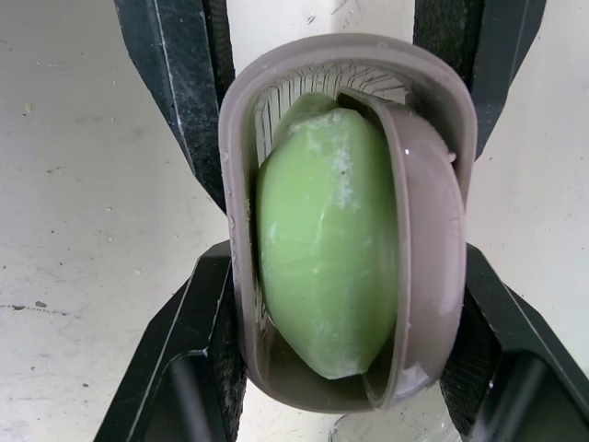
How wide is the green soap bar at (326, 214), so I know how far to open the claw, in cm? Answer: 2.2 cm
